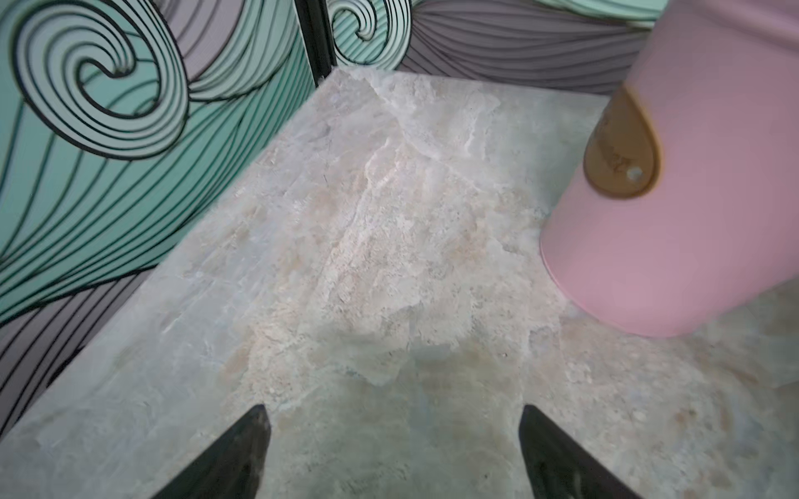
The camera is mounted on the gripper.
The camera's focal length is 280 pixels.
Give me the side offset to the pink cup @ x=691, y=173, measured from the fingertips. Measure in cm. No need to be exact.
Maybe 11 centimeters right.
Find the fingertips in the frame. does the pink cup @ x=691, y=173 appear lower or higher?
The pink cup @ x=691, y=173 is higher in the frame.
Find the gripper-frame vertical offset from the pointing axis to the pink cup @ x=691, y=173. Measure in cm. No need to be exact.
Move 7 centimeters up.
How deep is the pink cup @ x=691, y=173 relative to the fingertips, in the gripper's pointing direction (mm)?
The pink cup @ x=691, y=173: 43 millimeters.
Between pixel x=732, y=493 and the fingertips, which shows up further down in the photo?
Pixel x=732, y=493 is further down in the photo.
